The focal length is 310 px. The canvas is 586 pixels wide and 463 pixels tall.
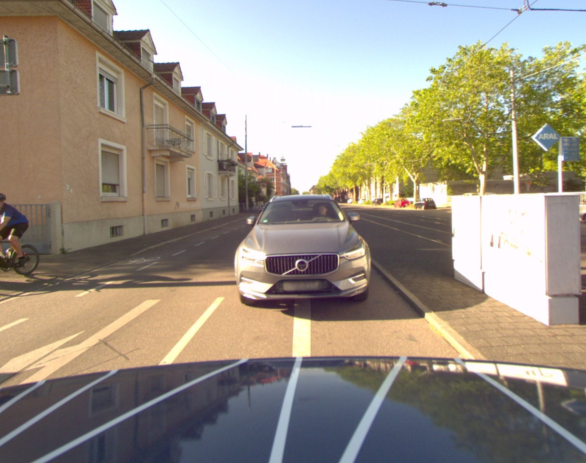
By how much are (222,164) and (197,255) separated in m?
18.2

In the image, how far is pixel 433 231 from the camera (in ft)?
44.0

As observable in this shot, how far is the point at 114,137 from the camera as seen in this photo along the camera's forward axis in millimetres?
11809

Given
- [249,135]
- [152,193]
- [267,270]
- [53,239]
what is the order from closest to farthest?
[267,270]
[53,239]
[152,193]
[249,135]

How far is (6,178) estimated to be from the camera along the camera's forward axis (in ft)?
30.5

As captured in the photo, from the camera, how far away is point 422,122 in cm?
2581

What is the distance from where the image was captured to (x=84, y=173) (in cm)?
1035

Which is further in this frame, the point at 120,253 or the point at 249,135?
the point at 249,135

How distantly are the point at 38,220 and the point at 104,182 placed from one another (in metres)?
2.77

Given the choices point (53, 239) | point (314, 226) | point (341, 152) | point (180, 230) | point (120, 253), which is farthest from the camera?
point (341, 152)

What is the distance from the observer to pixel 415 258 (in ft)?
25.5

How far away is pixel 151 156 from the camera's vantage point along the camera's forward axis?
14.7 m

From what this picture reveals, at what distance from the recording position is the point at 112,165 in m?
12.1

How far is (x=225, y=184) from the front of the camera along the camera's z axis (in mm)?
28974

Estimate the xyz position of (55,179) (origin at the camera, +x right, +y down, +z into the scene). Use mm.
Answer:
(-7150, -1593, 9321)

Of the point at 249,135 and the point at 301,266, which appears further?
the point at 249,135

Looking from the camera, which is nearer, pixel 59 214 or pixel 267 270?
pixel 267 270

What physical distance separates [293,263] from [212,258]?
6056mm

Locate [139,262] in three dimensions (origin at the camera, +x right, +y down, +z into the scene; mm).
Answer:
(-4524, 879, 9299)

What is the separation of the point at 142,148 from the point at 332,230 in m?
11.9

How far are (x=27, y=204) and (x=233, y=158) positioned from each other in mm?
24264

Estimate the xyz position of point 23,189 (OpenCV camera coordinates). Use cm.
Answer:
(-808, -129, 935)

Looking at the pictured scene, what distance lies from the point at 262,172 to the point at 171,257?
7036 cm
